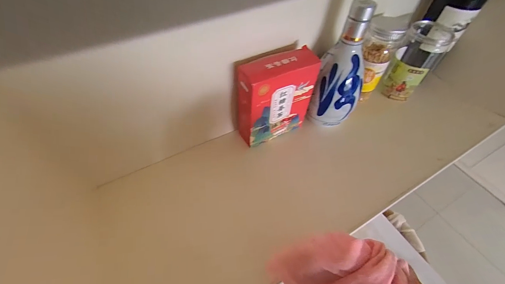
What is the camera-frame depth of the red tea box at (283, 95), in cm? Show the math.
Edge pixels: (306, 46), (249, 145)
Physical size parallel to the image plane ≈ 18.0 cm
Size in pixels = √((306 − 249)² + (145 − 46)²) = 114 px
Focal length ≈ 240 px
Depth = focal length × physical size ÷ size in pixels = 240 × 18.0 ÷ 114 = 37.9 cm
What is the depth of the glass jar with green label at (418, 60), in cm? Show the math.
Edge pixels: (438, 23), (389, 98)
Physical size parallel to the image plane ≈ 17.4 cm
Size in pixels = √((438 − 389)² + (98 − 23)²) = 90 px
Depth = focal length × physical size ÷ size in pixels = 240 × 17.4 ÷ 90 = 46.4 cm
